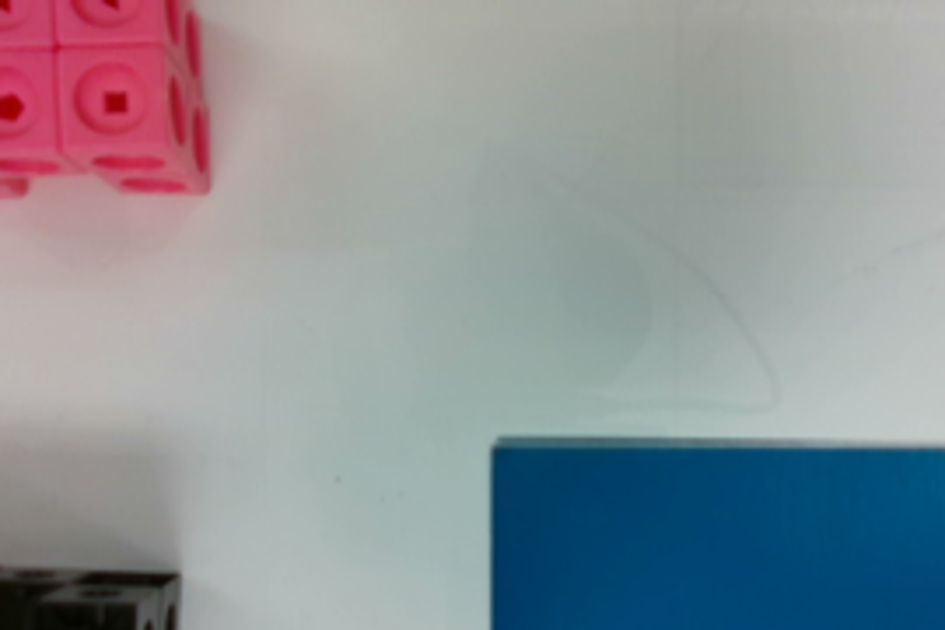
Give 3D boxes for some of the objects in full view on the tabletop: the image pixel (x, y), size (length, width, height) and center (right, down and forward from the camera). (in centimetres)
1. pink cube block: [131, 117], [2.2, 2.1, 3.9], [-6.6, -3.7, 22.7] cm

